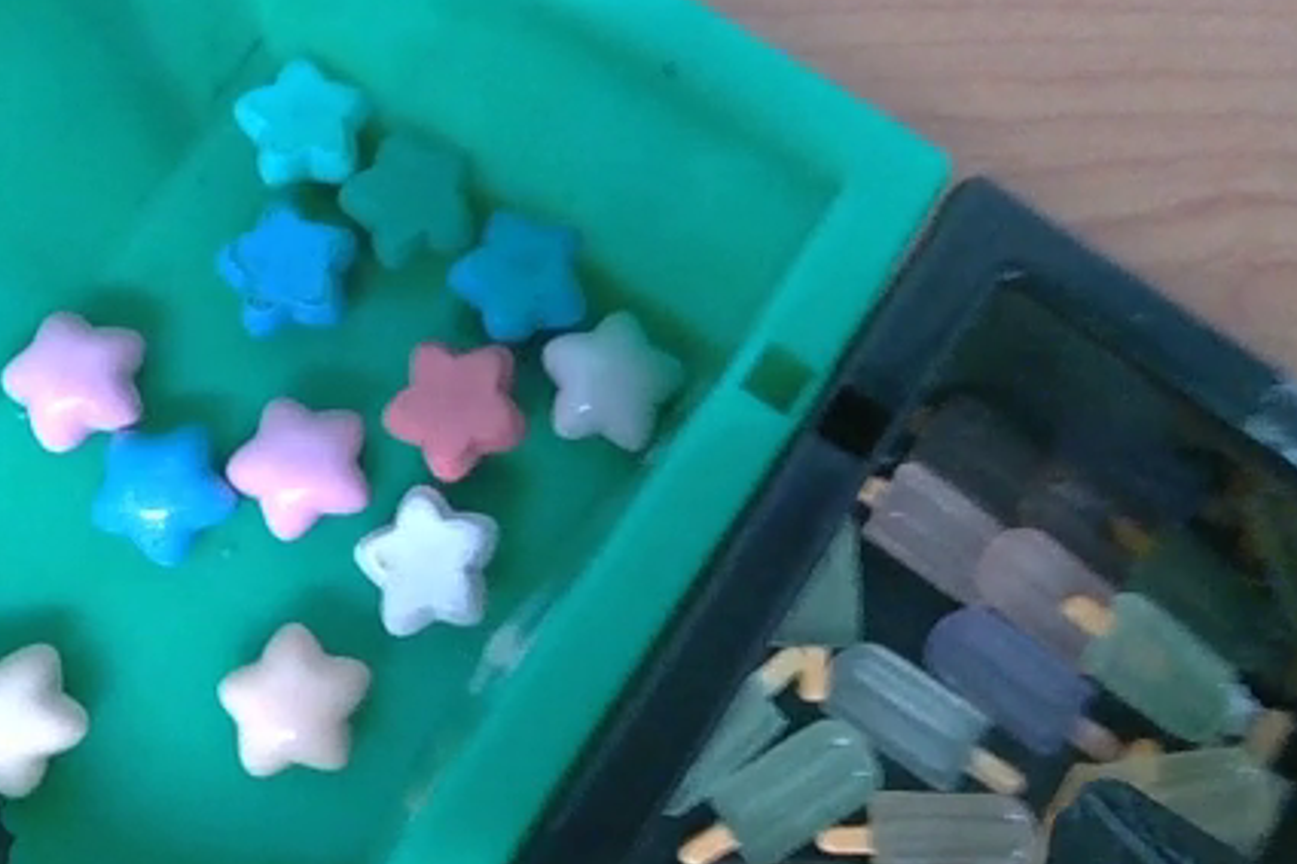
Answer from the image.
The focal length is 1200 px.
The real-world width of the blue star at x=163, y=493 is close to 21 mm.
The actual distance between the white star at x=7, y=706 and the blue star at x=163, y=493 is close to 41 mm.
Seen from the camera, the white star at x=7, y=706 lies at a depth of 190 mm.
The blue star at x=163, y=493 sits 198 mm from the camera.
